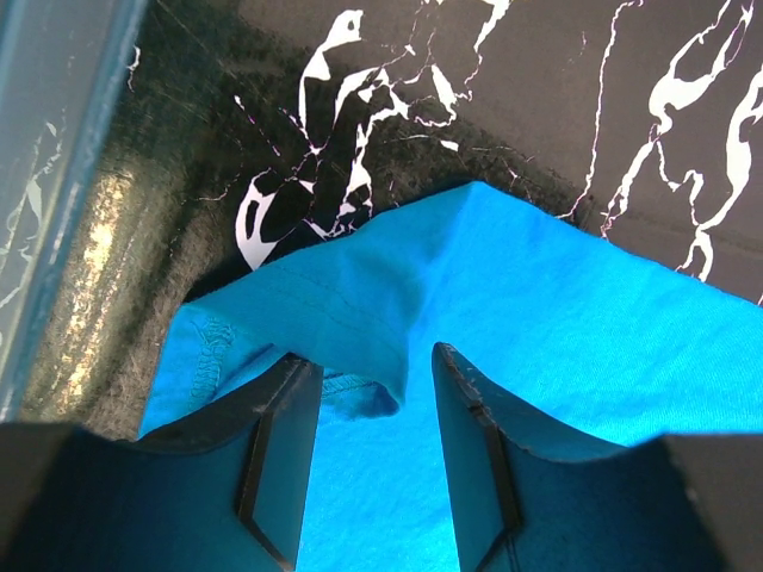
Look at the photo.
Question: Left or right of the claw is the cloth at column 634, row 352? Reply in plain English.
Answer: Easy: right.

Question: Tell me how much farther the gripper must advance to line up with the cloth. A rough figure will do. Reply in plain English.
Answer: 0.03 meters forward.

